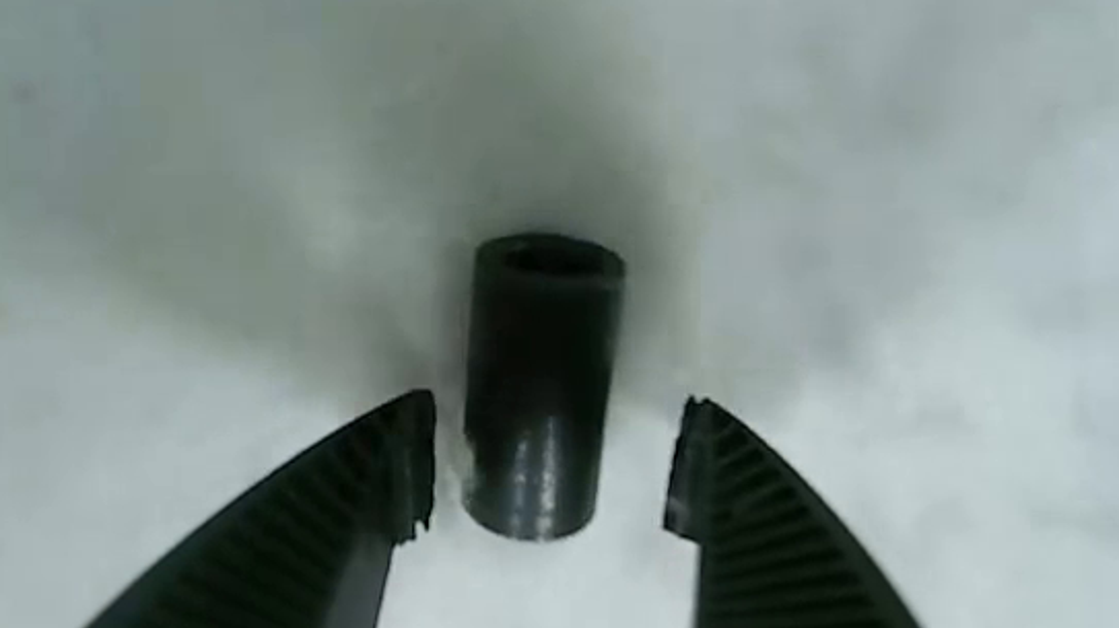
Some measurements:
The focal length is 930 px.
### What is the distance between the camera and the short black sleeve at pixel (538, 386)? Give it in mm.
Roughly 108 mm.

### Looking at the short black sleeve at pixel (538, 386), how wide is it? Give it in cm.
I'd say 1.7 cm.

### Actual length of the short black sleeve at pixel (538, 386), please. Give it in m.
Roughly 0.038 m at its longest.

